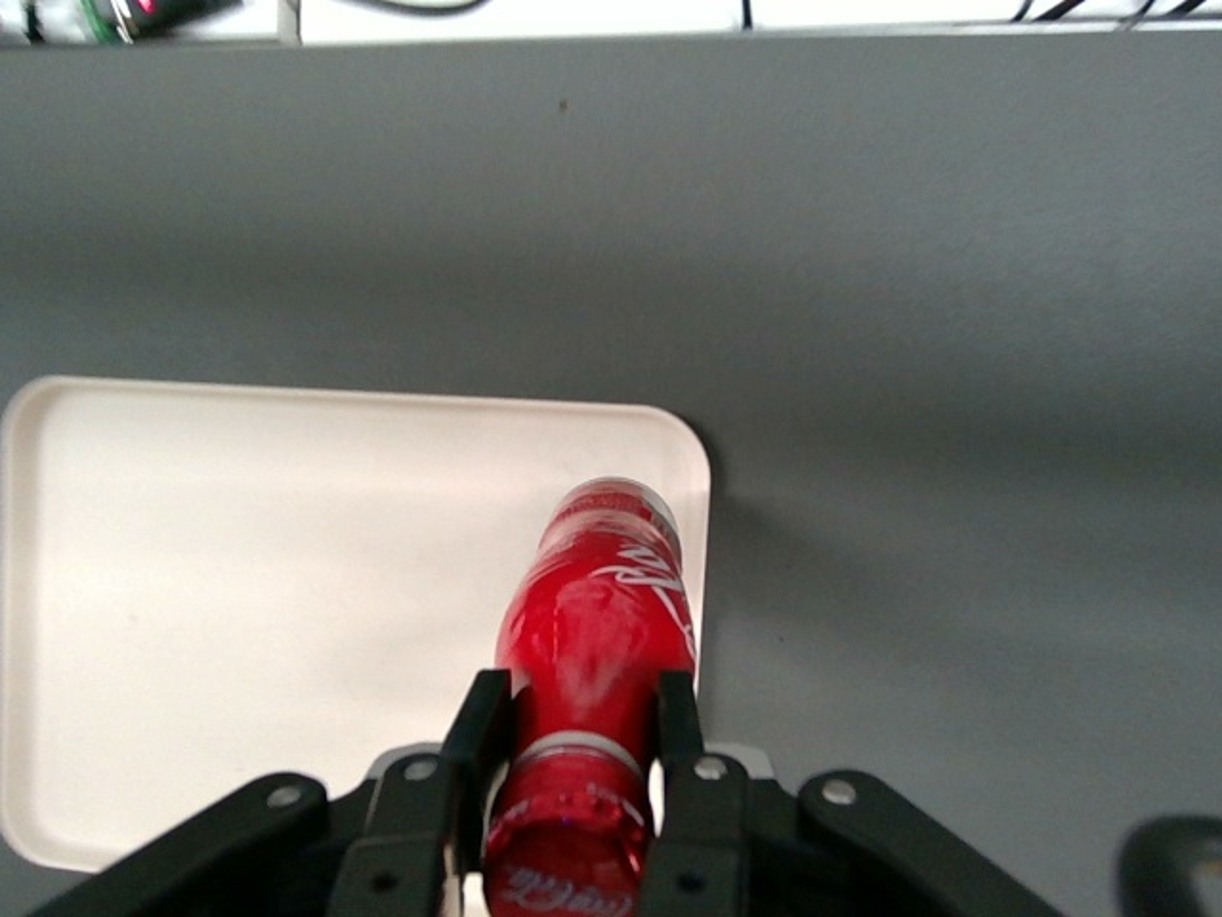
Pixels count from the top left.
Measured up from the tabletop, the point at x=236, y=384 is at 0.0 inches.
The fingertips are 8.3 inches off the tabletop.
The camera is 14.3 inches above the tabletop.
